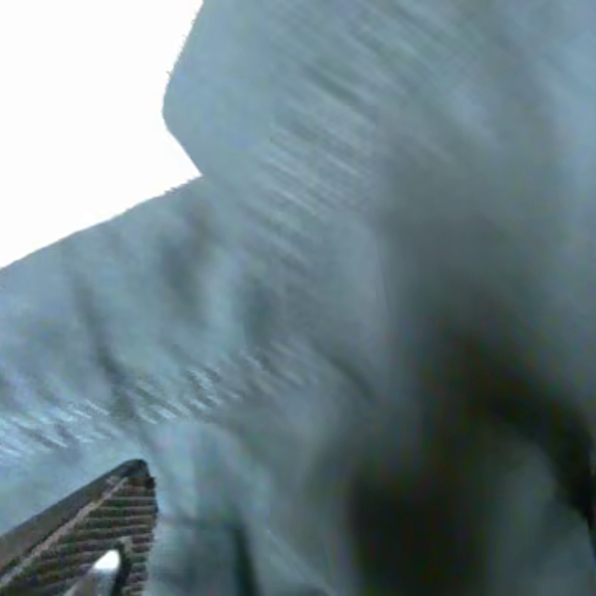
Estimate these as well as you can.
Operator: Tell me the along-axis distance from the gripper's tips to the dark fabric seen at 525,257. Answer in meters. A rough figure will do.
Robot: About 0.03 meters along the axis.
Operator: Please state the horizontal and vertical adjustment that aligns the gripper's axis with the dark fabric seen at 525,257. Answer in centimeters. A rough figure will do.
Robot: Shift 3 centimeters to the right and 3 centimeters up.
